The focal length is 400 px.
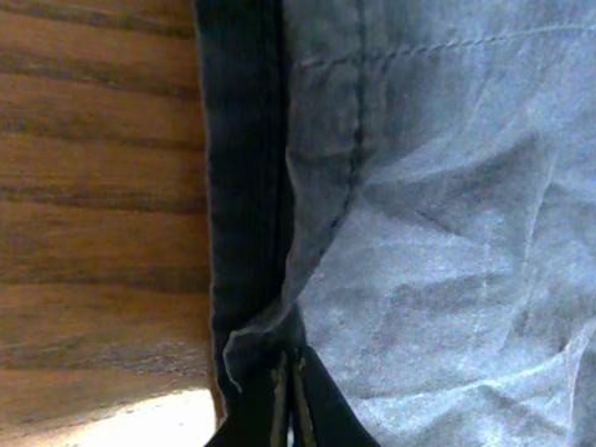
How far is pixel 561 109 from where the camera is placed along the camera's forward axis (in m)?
0.12

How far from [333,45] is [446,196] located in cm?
4.9

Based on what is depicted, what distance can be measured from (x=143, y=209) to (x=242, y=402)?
0.04 meters

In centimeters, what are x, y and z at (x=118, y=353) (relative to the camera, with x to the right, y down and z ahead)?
(-3.6, 2.6, 8.0)

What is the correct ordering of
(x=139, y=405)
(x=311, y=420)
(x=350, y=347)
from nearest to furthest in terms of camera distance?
(x=311, y=420) < (x=139, y=405) < (x=350, y=347)

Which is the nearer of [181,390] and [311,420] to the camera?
[311,420]

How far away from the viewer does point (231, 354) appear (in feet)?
0.29

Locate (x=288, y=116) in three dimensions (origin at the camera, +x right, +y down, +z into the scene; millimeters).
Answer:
(-2, -22, 82)

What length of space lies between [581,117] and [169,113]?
0.400ft

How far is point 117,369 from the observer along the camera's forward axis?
8.0 cm

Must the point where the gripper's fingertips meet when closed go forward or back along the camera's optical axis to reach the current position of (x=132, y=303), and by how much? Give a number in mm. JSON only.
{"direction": "back", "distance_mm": 17}

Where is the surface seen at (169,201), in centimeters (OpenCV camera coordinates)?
(-2.5, -0.4, 7.7)

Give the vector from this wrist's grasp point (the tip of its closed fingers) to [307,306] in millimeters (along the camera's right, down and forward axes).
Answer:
(5, -14, 0)

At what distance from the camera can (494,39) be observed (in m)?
0.10

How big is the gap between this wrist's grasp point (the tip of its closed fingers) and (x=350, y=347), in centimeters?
1.9

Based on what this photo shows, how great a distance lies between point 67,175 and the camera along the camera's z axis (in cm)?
6.8

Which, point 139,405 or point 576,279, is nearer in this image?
point 139,405

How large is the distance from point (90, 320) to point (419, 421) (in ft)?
0.35

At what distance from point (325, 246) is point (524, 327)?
0.289 ft

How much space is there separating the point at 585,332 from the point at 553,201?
0.199 ft

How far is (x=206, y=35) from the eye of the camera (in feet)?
0.23

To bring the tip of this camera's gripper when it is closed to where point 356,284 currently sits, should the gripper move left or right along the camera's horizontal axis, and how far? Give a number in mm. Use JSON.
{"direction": "right", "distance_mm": 18}

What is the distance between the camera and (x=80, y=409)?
79 mm

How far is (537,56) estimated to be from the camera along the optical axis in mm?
109

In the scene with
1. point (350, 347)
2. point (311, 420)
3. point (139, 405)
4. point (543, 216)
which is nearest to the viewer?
point (311, 420)

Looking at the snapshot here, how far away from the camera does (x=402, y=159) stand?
0.10 metres

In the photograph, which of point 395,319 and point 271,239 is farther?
point 395,319
